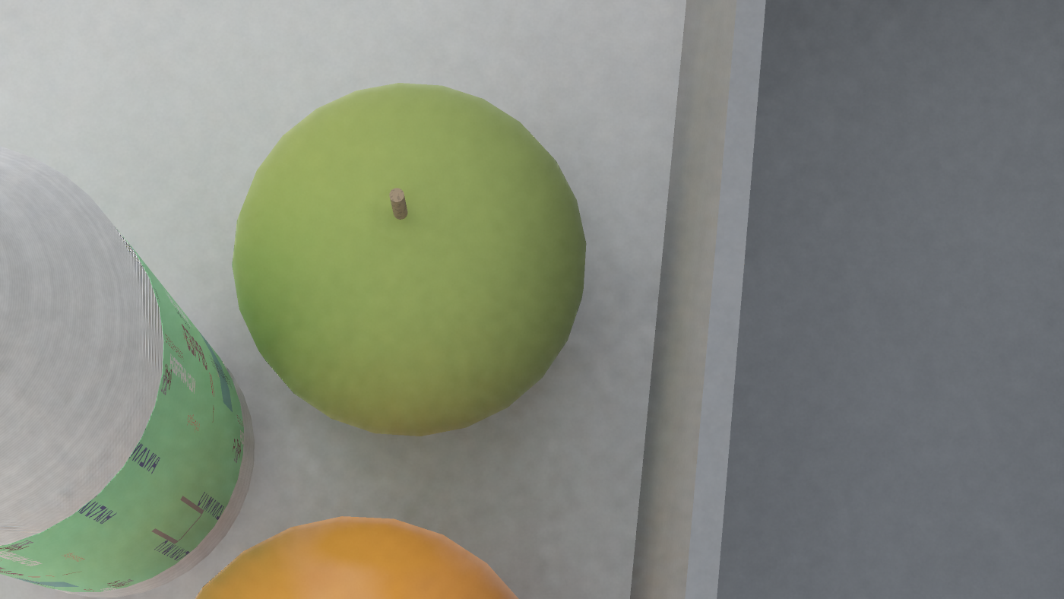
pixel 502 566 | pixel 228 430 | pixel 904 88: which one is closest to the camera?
pixel 228 430

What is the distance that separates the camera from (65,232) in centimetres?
23.5

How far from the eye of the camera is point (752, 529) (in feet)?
1.12

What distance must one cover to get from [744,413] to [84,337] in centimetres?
15.8

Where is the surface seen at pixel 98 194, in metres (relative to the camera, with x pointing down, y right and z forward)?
(-0.022, -0.093, 0.362)

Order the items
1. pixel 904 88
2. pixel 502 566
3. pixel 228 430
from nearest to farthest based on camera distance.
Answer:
pixel 228 430 < pixel 502 566 < pixel 904 88

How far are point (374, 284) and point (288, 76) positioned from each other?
0.297ft

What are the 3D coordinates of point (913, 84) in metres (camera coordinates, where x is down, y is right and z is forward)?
(-0.046, 0.082, 0.367)

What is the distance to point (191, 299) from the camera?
0.36m

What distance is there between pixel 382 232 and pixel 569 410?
0.243 ft

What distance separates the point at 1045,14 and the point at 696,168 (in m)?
0.12

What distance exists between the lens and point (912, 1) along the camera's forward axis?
0.37m

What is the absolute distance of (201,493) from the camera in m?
0.31

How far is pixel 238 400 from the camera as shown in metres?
0.33

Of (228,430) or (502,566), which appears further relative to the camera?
(502,566)

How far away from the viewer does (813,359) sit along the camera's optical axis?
1.153 feet

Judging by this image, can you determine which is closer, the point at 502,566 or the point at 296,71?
the point at 502,566

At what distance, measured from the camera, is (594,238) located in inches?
14.19

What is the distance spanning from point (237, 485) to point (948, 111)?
0.557ft

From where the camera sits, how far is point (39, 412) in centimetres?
22.7

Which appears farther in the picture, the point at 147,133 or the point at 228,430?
the point at 147,133

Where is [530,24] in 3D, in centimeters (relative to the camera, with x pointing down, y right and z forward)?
(-6.0, 0.0, 37.2)

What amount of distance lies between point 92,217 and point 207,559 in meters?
0.12
